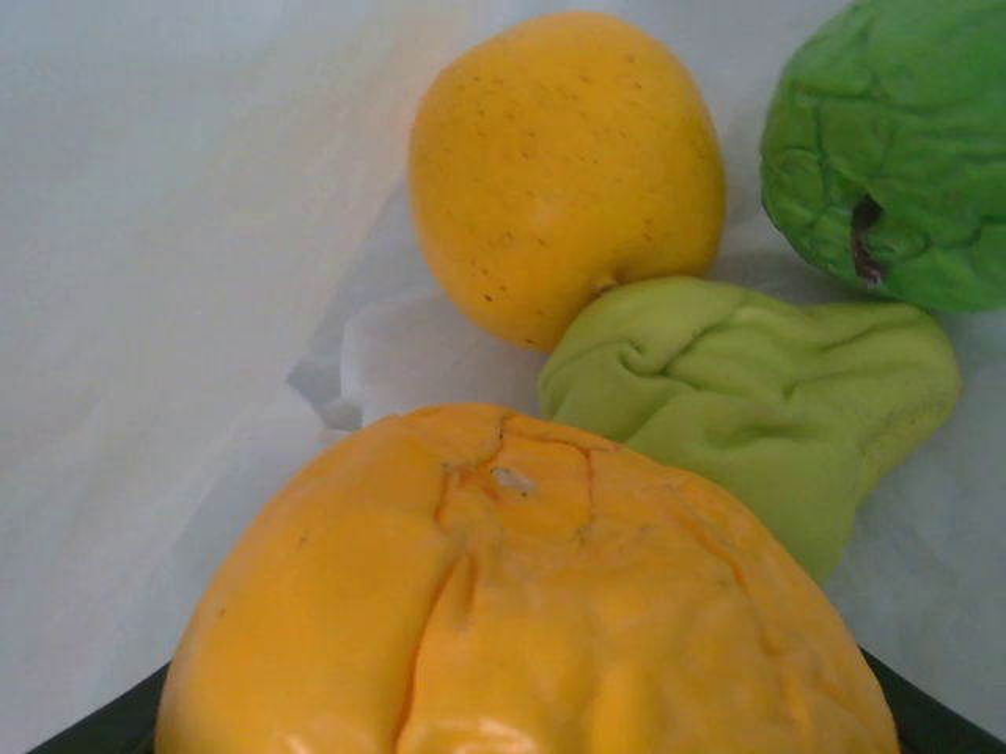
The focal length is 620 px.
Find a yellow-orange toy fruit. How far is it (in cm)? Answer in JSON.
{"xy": [519, 597], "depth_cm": 6.9}
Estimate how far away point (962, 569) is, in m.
0.120
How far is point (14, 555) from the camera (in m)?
0.248
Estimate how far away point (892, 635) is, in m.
0.121
